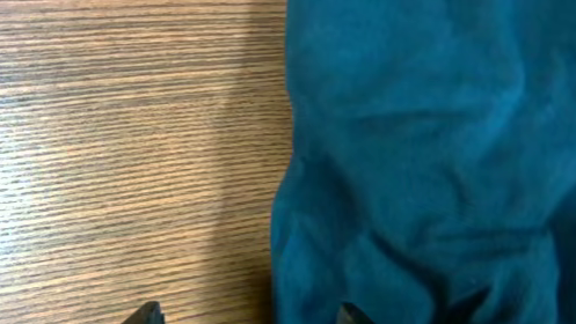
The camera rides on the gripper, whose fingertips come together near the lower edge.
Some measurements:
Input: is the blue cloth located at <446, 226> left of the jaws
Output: nope
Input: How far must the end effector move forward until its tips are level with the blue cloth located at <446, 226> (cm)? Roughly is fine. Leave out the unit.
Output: 8
